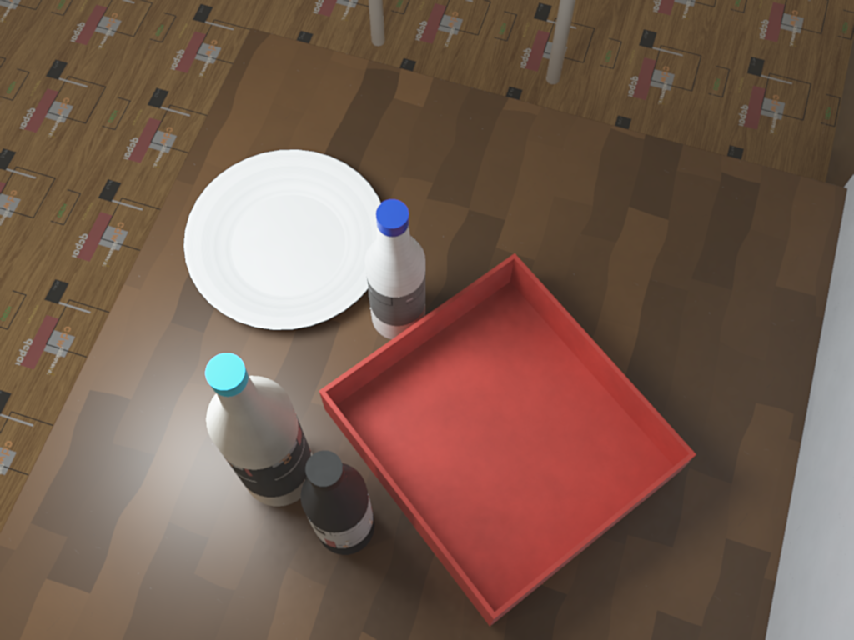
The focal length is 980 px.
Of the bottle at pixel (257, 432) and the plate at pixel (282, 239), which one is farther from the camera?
The plate
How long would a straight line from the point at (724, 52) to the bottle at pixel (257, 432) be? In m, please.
1.613 meters
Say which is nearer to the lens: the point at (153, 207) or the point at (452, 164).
The point at (452, 164)
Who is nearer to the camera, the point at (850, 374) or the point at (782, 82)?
The point at (850, 374)
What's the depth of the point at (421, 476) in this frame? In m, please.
1.024 meters
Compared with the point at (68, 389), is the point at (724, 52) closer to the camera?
No
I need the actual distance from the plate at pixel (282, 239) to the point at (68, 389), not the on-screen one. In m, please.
0.833 meters
